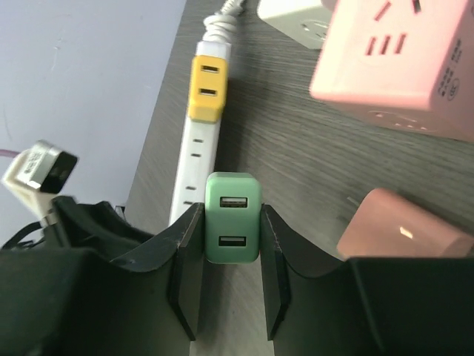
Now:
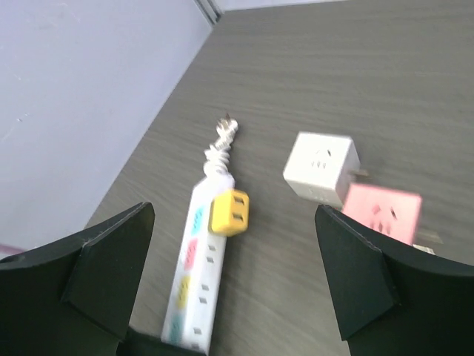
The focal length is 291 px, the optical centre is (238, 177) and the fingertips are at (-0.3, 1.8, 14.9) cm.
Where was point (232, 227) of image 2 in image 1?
[202, 107]
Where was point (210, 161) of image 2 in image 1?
[208, 31]
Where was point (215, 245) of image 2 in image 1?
[200, 137]
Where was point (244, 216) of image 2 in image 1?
[220, 89]
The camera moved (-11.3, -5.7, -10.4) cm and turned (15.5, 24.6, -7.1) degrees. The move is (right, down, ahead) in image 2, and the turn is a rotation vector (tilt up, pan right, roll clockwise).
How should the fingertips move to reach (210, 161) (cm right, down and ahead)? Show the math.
Match in image 1: (208, 31)
Lens distortion: small
Without the rotation = (208, 31) rotated by (-15.5, -24.6, 7.1) degrees = (92, 98)
Parallax in x = 92 - 210 = -118 px
Pixels from centre = 92 - 238 = -146 px
Depth = (focal length · move right - pixels from centre · move ahead) / parallax = (291 · (-11.3) - (-146) · (-10.4)) / (-118) = (-3288.3 - 1518.4) / (-118) = -4806.7 / (-118) = 40.7 cm
Right of the camera = (x - centre x) · depth / focal length = (210 - 238) · 40.7 / 291 = -3.9 cm
Down from the camera = (y - centre y) · depth / focal length = (161 - 177) · 40.7 / 291 = -2.2 cm
Offset = (right, down, depth) - fingertips = (-3.9, -2.2, 40.7) - (-0.3, 1.8, 14.9) = (-3.6, -4.0, 25.8) cm
Between the fingers? no
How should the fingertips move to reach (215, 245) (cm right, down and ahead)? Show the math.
Match in image 1: (200, 137)
Lens distortion: small
Without the rotation = (200, 137) rotated by (-15.5, -24.6, 7.1) degrees = (57, 203)
Parallax in x = 57 - 215 = -158 px
Pixels from centre = 57 - 238 = -181 px
Depth = (focal length · move right - pixels from centre · move ahead) / parallax = (291 · (-11.3) - (-181) · (-10.4)) / (-158) = (-3288.3 - 1882.4) / (-158) = -5170.7 / (-158) = 32.7 cm
Right of the camera = (x - centre x) · depth / focal length = (215 - 238) · 32.7 / 291 = -2.6 cm
Down from the camera = (y - centre y) · depth / focal length = (245 - 177) · 32.7 / 291 = 7.6 cm
Offset = (right, down, depth) - fingertips = (-2.6, 7.6, 32.7) - (-0.3, 1.8, 14.9) = (-2.3, 5.8, 17.8) cm
Between the fingers? no
